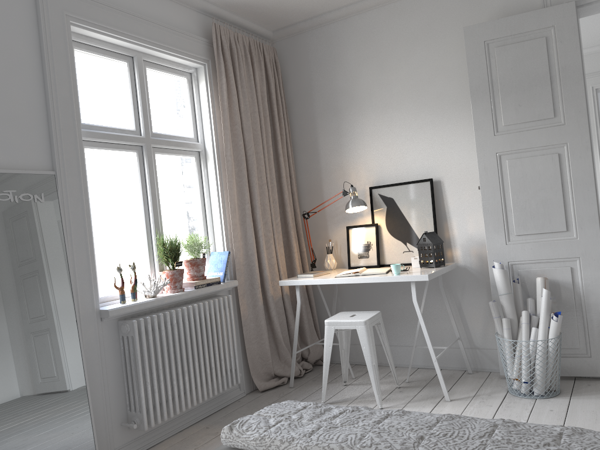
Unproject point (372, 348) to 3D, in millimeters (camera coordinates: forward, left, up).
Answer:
(3200, -449, -771)

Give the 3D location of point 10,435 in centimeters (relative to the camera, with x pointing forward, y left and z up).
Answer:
(222, 123, -91)

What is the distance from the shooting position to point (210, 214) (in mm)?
3683

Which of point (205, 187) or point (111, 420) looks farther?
point (205, 187)

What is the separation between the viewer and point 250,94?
392 centimetres

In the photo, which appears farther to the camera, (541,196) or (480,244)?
(480,244)

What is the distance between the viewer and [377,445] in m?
1.25

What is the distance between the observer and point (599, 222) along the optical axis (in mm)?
3193

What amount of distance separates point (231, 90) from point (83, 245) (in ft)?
5.28

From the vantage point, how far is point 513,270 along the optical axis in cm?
340

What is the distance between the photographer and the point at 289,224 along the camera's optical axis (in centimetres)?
410

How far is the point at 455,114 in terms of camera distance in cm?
367

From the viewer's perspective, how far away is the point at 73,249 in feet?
8.66

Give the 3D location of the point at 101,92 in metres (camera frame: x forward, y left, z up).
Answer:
(3.05, 1.17, 0.77)

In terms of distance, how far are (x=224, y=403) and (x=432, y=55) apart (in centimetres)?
283

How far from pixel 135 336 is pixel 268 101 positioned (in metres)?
2.21

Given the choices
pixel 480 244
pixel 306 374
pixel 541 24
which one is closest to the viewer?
pixel 541 24

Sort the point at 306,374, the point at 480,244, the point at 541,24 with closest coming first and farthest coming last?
the point at 541,24 < the point at 480,244 < the point at 306,374

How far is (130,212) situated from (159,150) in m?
0.47

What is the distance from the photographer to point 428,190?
3741 millimetres

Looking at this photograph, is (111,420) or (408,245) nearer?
(111,420)

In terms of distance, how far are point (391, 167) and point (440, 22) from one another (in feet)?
3.54

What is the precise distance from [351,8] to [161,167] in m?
1.90
